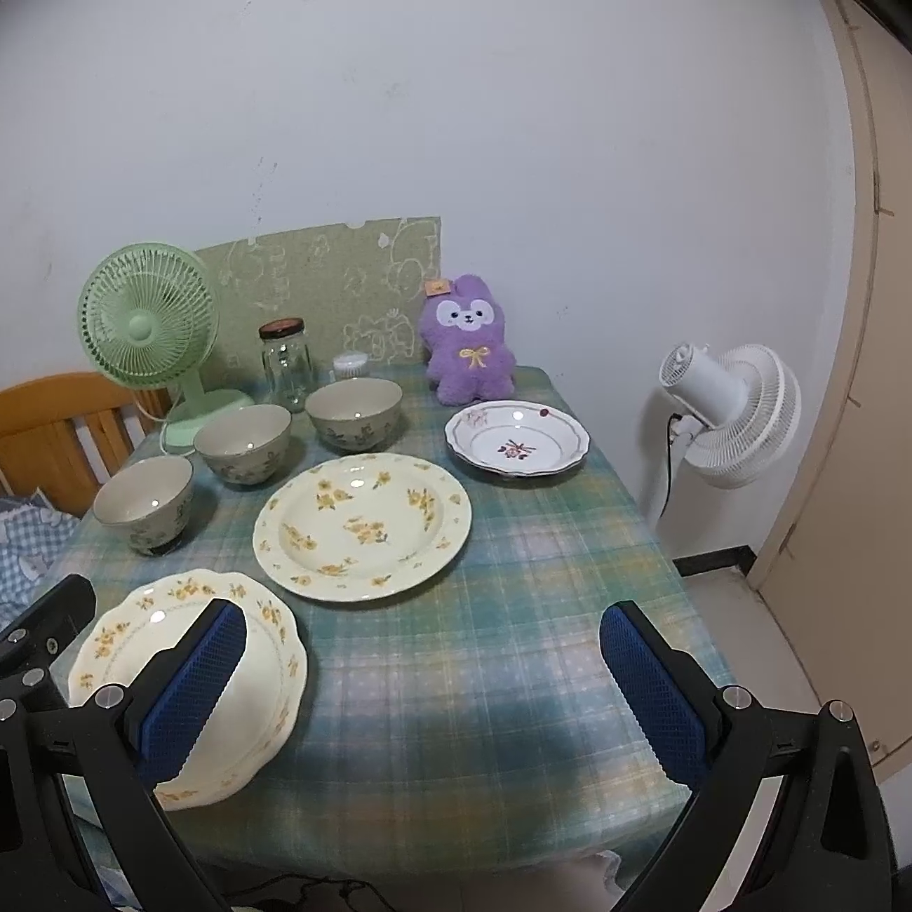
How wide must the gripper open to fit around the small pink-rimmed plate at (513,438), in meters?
0.174m
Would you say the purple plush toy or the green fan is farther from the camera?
the purple plush toy
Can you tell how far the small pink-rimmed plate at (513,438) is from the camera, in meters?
0.547m
